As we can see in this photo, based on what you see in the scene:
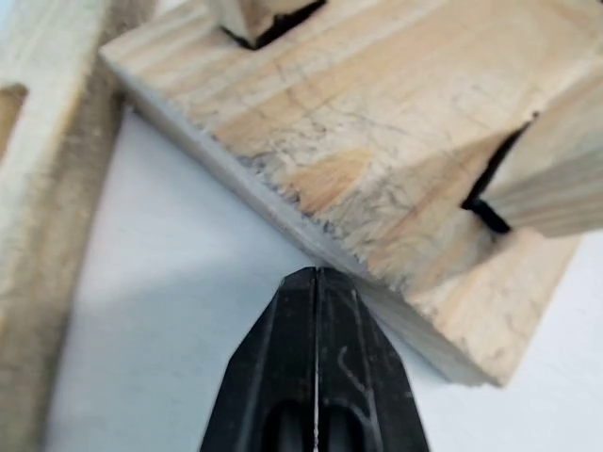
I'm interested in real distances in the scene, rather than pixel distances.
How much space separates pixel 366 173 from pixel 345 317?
41mm

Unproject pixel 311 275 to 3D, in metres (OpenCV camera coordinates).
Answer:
(0.000, 0.007, 0.072)

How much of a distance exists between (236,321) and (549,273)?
3.88 inches

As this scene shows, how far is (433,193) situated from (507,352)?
0.05 meters

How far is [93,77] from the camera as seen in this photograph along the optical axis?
97 mm

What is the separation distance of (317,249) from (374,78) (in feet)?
0.19

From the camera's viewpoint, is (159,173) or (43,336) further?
(159,173)

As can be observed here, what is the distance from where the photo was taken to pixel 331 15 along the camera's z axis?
0.10 metres

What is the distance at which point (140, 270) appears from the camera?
0.327ft

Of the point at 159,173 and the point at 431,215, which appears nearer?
the point at 431,215

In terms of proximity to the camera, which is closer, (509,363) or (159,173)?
(509,363)

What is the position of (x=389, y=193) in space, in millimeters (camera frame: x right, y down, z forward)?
(22, -16, 81)

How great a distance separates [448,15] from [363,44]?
0.119 feet

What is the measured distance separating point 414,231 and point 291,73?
62 millimetres

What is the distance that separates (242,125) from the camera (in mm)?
83

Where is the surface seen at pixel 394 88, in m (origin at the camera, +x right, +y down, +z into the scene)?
(0.026, -0.051, 0.091)

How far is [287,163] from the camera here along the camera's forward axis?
8.0 cm

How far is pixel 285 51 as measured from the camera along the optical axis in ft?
0.30

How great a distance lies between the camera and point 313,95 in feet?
0.29

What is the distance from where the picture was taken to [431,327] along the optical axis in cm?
7.6

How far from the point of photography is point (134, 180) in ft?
0.35
